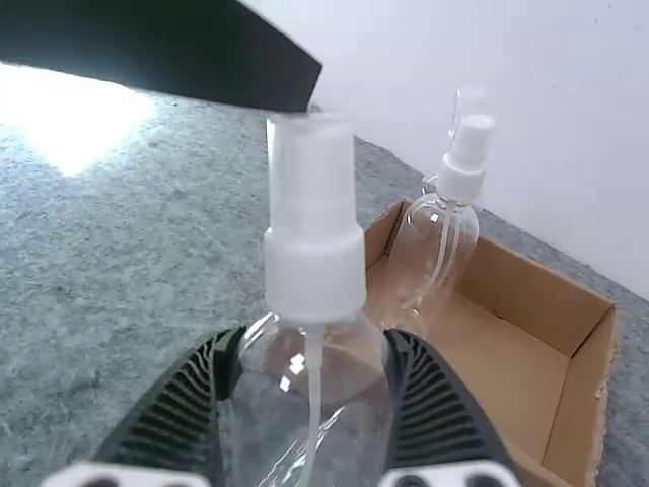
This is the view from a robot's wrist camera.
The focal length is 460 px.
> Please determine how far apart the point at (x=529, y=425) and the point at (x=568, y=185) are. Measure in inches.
9.6 inches
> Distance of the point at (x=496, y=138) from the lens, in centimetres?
44.9 centimetres
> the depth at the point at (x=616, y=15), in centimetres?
35.6 centimetres
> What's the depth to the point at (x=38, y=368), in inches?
9.0 inches
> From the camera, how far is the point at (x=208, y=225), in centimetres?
35.1 centimetres
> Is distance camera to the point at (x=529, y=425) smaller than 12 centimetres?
nope
